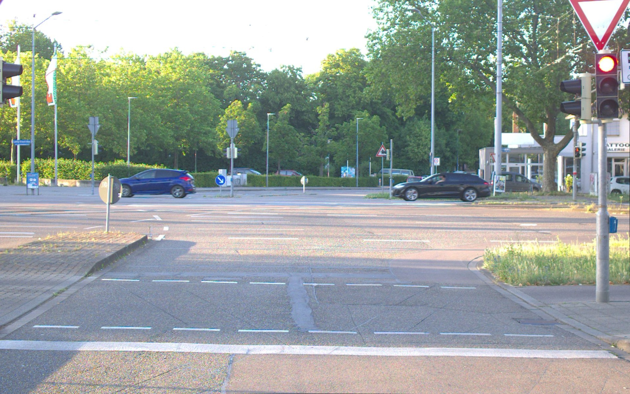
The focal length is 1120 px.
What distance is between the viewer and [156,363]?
9286 millimetres

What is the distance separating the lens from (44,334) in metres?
10.9

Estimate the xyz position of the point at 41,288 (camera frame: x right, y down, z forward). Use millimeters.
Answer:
(-3499, 1226, 14486)

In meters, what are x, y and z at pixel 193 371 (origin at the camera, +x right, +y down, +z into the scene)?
(-0.96, 1.43, 9.08)

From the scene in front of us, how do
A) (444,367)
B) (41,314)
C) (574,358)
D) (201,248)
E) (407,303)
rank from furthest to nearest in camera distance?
(201,248), (407,303), (41,314), (574,358), (444,367)

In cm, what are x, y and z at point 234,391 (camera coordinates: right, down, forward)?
(-58, 145, 831)

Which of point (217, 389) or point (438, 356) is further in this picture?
point (438, 356)

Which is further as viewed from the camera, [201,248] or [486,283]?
[201,248]

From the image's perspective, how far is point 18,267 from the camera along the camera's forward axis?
16.7 m

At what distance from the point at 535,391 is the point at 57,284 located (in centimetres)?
822

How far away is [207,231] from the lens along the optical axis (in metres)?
27.1

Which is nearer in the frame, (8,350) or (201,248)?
(8,350)

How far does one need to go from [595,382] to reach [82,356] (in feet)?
14.0

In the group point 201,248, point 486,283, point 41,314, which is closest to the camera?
point 41,314

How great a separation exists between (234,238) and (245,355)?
15.3m

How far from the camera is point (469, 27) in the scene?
210ft

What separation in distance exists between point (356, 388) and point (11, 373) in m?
2.73

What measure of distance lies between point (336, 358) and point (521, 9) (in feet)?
191

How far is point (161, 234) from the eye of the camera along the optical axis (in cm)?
2602

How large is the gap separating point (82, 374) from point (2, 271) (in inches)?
318

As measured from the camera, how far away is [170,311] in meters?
12.7

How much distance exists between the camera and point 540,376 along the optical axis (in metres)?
9.07

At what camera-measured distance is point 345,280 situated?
16693 millimetres
